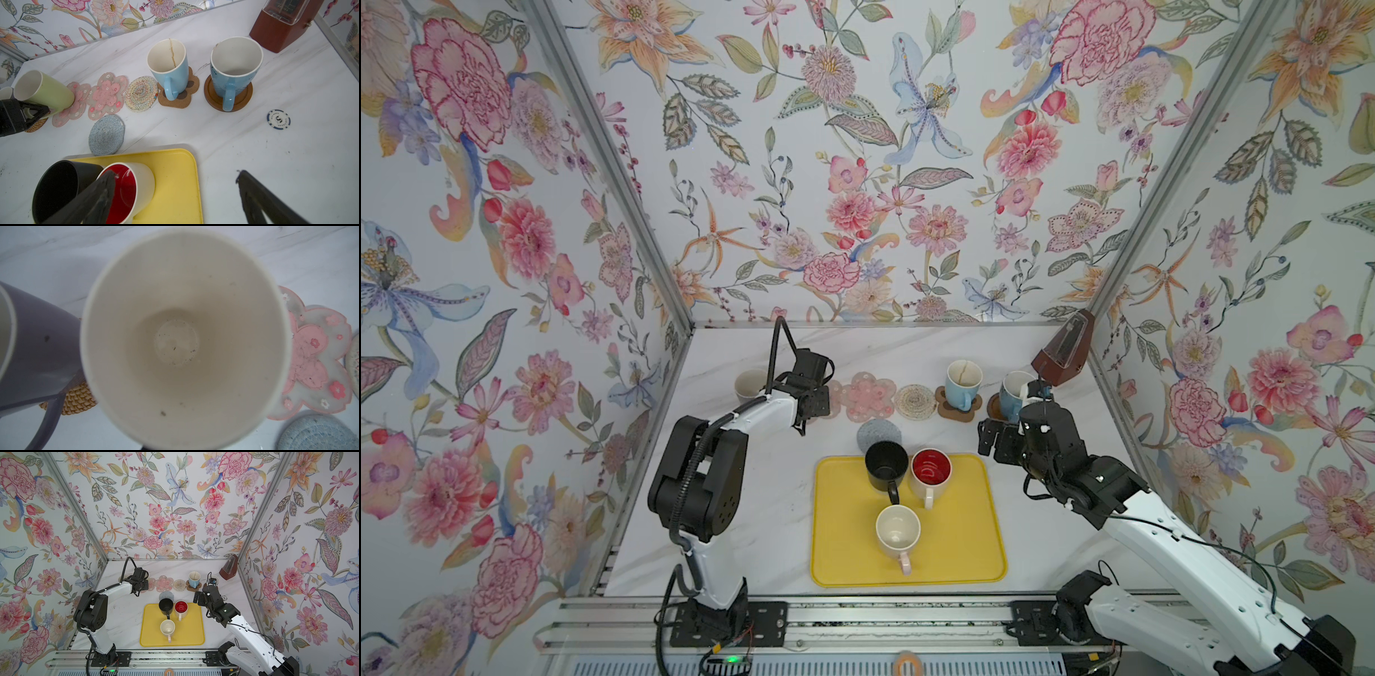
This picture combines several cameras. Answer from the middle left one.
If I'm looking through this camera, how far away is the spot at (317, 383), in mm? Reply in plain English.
Relative to the camera, the spot at (317, 383) sits at a depth of 152 mm.
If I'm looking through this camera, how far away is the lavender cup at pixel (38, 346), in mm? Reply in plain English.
Relative to the camera, the lavender cup at pixel (38, 346) sits at a depth of 80 mm.
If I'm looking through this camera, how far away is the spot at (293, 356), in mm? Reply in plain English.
Relative to the camera, the spot at (293, 356) sits at a depth of 157 mm.
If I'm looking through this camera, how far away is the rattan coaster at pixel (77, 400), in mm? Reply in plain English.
Relative to the camera, the rattan coaster at pixel (77, 400) sits at a depth of 147 mm.
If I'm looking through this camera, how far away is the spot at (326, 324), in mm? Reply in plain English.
Relative to the camera, the spot at (326, 324) sits at a depth of 164 mm.
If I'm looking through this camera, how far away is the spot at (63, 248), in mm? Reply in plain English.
Relative to the camera, the spot at (63, 248) sits at a depth of 186 mm.
